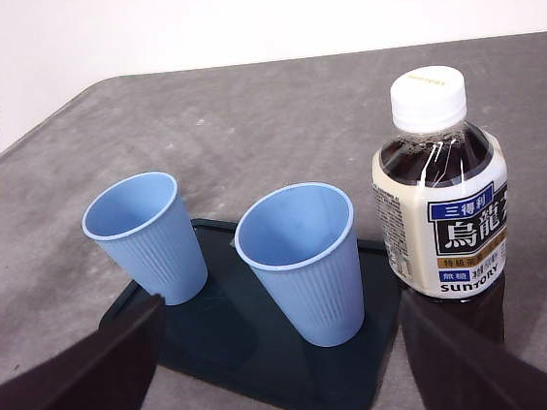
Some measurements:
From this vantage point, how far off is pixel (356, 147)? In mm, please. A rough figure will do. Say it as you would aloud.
Five hundred eighteen millimetres

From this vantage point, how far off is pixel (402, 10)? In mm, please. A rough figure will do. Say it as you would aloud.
Six hundred thirty-nine millimetres

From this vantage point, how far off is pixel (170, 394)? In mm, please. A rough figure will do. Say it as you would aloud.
Three hundred forty-seven millimetres

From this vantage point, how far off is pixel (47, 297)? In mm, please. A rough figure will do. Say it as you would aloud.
Four hundred eighty-one millimetres

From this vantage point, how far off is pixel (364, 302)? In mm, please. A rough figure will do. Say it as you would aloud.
Three hundred fifty-two millimetres

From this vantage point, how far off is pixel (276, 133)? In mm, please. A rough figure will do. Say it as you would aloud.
Five hundred ninety-six millimetres

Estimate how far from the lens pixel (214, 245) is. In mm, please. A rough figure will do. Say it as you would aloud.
Four hundred sixty millimetres

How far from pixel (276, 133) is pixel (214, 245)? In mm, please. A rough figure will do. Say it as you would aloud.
Two hundred seven millimetres

